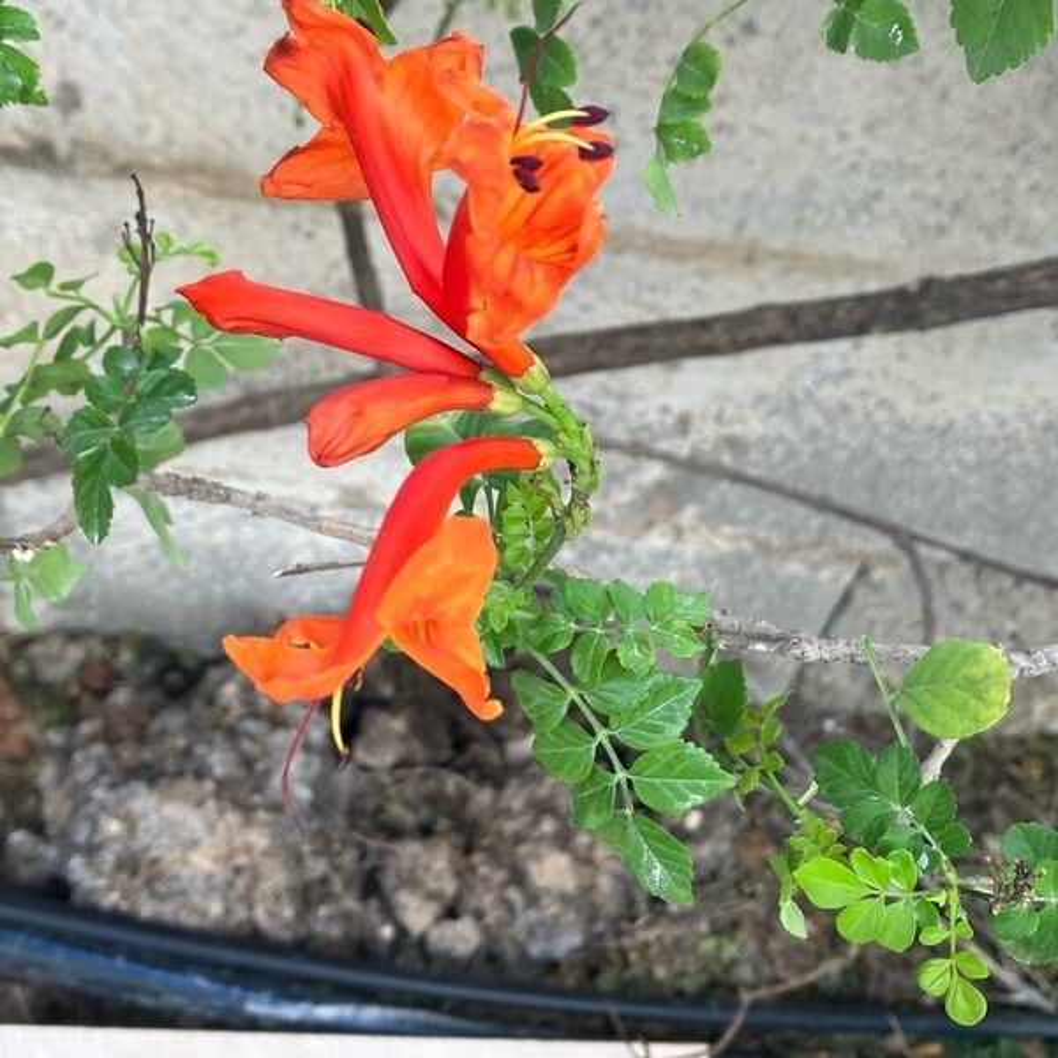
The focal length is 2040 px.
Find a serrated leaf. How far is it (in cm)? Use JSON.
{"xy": [956, 688], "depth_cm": 31.8}
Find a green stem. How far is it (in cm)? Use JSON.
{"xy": [591, 722], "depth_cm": 32.8}
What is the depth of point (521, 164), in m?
0.26
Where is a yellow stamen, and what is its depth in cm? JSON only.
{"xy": [337, 723], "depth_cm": 28.5}
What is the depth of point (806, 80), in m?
0.41
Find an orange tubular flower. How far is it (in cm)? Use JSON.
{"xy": [401, 589], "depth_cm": 26.2}
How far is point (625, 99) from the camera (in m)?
0.41
